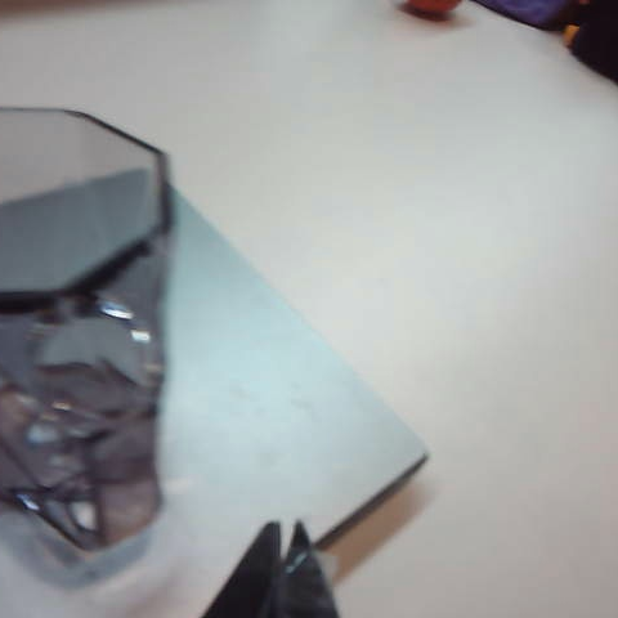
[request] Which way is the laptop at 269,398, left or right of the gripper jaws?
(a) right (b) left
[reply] b
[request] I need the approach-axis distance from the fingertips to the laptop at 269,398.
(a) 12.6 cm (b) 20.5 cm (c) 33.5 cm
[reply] a
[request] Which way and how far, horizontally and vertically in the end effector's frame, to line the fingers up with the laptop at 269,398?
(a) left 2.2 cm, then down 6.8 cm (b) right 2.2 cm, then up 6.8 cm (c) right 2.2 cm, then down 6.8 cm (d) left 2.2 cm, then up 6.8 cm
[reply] a
